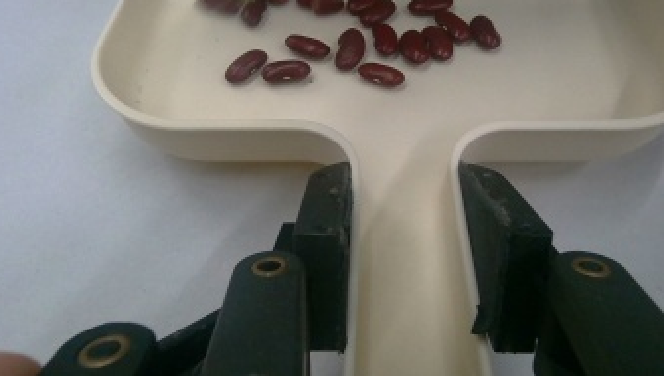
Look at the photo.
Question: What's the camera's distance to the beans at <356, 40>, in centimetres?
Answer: Its depth is about 14.2 centimetres.

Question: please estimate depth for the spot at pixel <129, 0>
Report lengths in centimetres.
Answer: Roughly 13.7 centimetres.

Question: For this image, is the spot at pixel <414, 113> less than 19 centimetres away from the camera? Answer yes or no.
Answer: Yes.

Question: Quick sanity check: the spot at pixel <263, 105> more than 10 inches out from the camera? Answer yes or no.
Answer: No.

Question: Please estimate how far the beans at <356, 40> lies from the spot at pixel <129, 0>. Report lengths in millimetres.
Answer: It comes to 71 millimetres.

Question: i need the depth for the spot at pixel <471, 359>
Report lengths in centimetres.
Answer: That's 8.0 centimetres.

